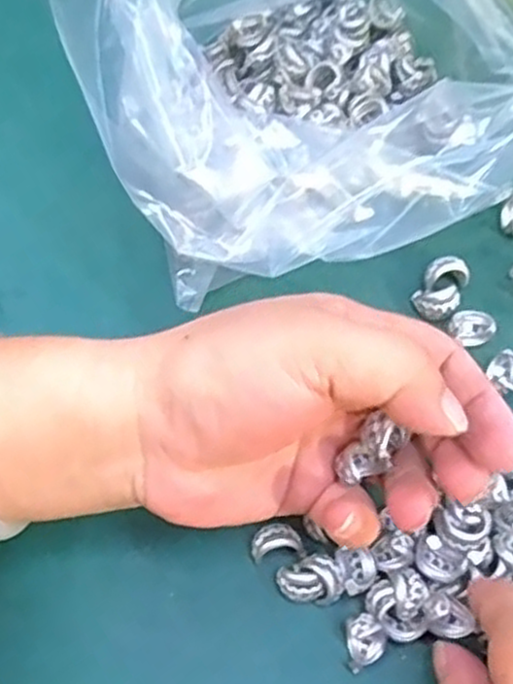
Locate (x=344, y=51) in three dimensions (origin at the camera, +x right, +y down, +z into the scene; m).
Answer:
(0.038, -0.129, 0.363)

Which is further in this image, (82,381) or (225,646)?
(225,646)

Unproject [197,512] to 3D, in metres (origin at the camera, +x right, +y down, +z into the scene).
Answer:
(-0.018, 0.052, 0.225)

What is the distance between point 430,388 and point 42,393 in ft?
0.353

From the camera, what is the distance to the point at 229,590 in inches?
10.58

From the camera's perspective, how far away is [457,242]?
1.144ft

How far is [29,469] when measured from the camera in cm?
21.6

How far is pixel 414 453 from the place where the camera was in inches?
9.94

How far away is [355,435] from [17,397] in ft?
0.356

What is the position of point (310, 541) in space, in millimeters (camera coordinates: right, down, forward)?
(19, 73, 275)

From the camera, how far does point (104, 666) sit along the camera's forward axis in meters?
0.253

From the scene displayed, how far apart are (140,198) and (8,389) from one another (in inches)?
3.04

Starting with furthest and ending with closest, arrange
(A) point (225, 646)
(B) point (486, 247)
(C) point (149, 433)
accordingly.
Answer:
(B) point (486, 247), (A) point (225, 646), (C) point (149, 433)

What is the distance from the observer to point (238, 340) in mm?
206

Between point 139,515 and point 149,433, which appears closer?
point 149,433

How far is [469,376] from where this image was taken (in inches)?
9.33

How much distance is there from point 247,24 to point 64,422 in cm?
23.6

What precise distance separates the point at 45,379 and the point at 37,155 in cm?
17.6

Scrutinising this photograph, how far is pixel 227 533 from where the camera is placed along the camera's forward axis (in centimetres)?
27.6

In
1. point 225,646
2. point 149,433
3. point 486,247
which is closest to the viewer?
point 149,433

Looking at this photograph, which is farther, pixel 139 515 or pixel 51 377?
pixel 139 515

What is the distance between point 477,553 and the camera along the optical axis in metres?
0.268

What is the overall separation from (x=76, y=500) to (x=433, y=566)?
0.417 ft
